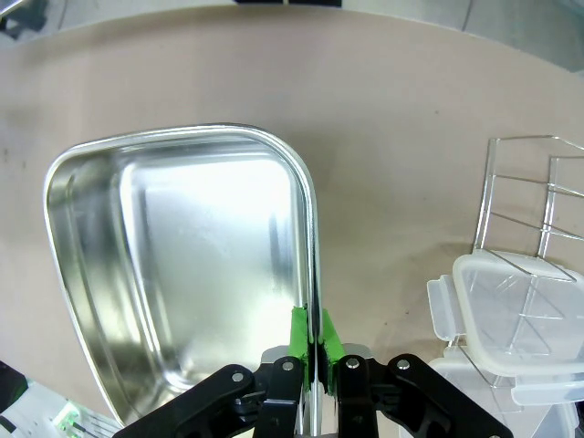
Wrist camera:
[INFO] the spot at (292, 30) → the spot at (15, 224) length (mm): 471
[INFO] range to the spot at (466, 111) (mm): 284
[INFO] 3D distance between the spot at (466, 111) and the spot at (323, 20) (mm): 169
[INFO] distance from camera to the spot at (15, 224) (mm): 378
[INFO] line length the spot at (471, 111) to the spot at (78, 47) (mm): 470
